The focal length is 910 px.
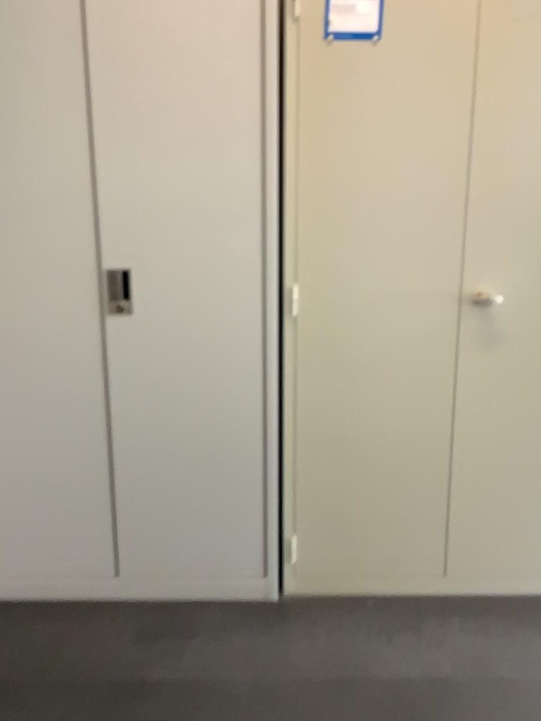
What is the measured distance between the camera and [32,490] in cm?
276

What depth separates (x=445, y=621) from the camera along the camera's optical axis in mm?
2730

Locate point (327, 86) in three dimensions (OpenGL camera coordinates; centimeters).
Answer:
(15, 73, -243)

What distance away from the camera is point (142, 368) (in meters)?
2.63

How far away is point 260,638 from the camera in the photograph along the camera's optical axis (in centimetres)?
264

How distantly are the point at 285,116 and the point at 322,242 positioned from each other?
0.36 metres

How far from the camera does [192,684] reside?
2418 millimetres

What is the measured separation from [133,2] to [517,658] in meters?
2.05

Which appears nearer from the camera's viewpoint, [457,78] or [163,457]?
[457,78]

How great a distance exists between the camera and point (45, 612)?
274 centimetres

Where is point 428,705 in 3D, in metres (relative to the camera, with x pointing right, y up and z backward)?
(0.40, -0.88, -2.35)

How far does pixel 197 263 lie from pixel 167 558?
94cm

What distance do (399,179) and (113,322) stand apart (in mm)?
899

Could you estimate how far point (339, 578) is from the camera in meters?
2.87

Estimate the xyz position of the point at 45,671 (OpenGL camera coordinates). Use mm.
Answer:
(-611, -845, -2454)

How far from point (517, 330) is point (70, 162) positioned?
1.35 meters

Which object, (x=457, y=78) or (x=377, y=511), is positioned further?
(x=377, y=511)

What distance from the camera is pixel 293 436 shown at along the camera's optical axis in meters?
2.73

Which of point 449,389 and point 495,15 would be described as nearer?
point 495,15

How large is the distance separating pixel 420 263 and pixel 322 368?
41cm

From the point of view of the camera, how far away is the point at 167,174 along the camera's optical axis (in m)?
2.46
